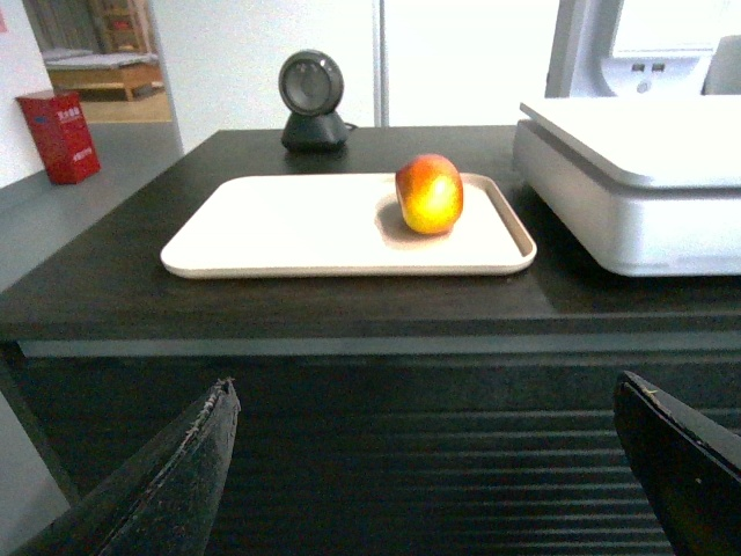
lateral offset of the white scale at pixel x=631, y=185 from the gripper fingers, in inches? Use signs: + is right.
6.1
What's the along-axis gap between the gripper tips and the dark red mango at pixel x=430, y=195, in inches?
12.0
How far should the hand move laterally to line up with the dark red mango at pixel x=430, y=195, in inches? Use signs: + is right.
1.4
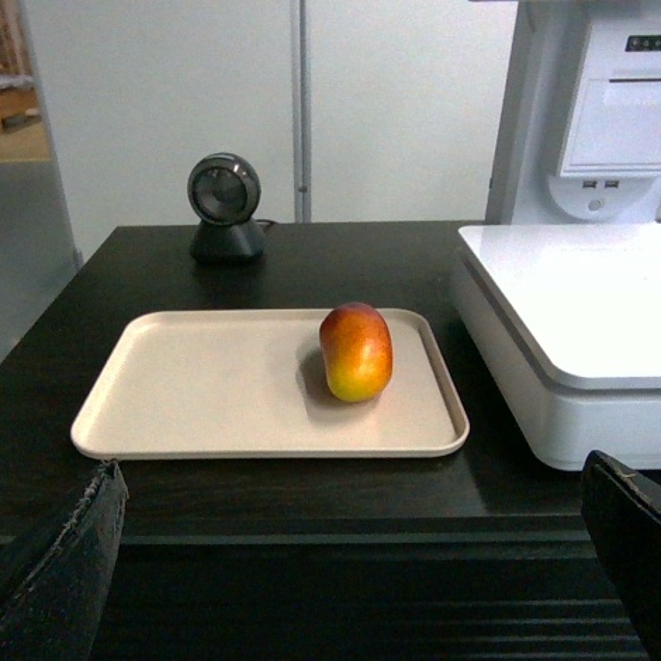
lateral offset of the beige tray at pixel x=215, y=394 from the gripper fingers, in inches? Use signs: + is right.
-3.1
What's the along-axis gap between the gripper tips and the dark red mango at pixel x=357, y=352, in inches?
12.0
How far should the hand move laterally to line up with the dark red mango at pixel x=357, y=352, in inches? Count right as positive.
1.5
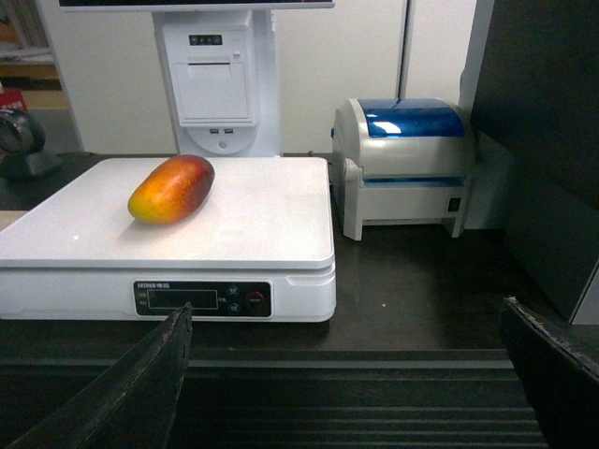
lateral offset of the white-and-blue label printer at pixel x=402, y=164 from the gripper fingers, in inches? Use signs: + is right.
4.2
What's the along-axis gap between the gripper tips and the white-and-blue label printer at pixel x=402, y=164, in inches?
15.2
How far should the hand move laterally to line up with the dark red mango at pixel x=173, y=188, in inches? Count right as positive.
-5.8
